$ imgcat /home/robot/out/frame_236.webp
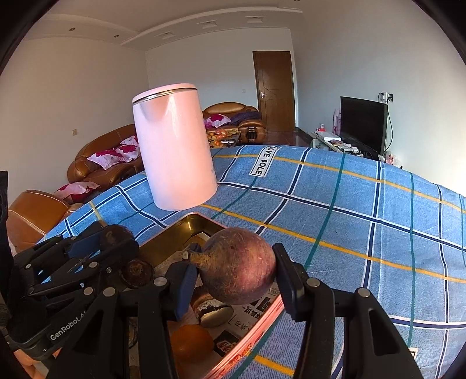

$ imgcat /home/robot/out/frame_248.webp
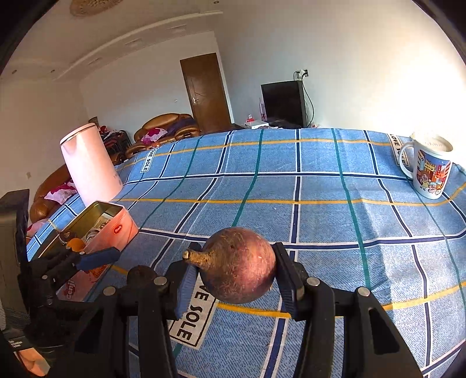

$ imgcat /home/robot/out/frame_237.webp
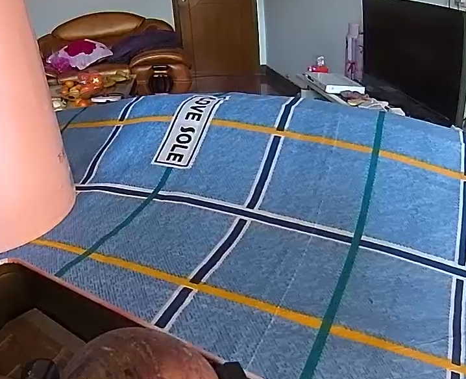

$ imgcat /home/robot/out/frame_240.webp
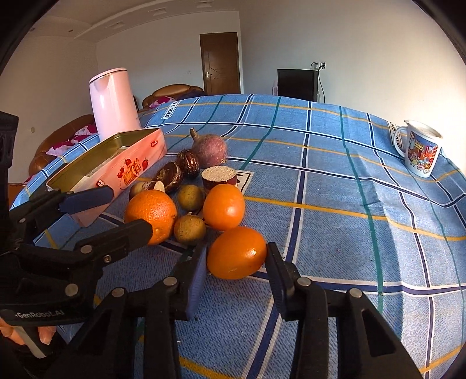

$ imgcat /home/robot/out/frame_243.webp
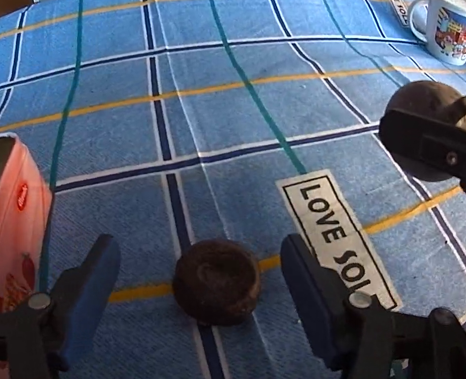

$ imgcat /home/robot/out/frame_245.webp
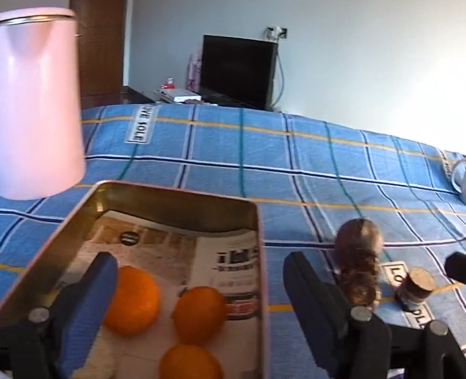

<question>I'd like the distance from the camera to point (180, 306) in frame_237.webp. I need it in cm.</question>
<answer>20.9 cm or so.</answer>
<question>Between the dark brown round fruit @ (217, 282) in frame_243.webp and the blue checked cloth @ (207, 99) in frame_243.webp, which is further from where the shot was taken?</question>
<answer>That's the blue checked cloth.</answer>
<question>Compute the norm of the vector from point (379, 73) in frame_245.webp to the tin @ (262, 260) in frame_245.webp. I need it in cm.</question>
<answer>Approximately 143.5 cm.</answer>
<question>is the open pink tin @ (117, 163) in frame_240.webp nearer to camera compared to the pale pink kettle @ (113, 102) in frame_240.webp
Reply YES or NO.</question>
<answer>YES</answer>
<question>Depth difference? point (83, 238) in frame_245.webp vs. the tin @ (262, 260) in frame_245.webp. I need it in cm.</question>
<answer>My estimate is 3.5 cm.</answer>
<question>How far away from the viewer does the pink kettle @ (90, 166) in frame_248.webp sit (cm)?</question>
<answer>33.5 cm, roughly.</answer>
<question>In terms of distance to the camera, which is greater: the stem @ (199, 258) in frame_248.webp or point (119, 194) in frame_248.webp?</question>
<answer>Probably point (119, 194) in frame_248.webp.</answer>
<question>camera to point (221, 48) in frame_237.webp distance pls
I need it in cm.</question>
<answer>Somewhere near 423.1 cm.</answer>
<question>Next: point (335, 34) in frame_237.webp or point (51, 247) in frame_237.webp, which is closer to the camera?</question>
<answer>Point (51, 247) in frame_237.webp sits closer.</answer>
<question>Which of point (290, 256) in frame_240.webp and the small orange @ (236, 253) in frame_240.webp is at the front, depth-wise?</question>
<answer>The small orange @ (236, 253) in frame_240.webp.</answer>
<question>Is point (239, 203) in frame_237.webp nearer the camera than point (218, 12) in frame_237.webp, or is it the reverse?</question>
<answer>Point (239, 203) in frame_237.webp.</answer>
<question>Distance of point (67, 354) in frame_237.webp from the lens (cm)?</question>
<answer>It's 16.9 cm away.</answer>
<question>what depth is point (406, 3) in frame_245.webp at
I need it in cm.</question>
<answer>99.4 cm from the camera.</answer>
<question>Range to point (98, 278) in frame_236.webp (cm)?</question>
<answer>8.5 cm or so.</answer>
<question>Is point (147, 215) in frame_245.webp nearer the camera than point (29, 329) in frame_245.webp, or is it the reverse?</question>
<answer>Point (29, 329) in frame_245.webp is nearer.</answer>
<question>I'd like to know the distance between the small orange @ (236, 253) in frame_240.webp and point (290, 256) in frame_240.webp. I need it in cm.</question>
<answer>5.1 cm or so.</answer>
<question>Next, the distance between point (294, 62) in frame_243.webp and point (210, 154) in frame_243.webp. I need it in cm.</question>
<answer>They're about 15.6 cm apart.</answer>
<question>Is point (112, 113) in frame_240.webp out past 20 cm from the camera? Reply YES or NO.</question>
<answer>YES</answer>
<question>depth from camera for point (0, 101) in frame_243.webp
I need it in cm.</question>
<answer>I'd say 23.4 cm.</answer>
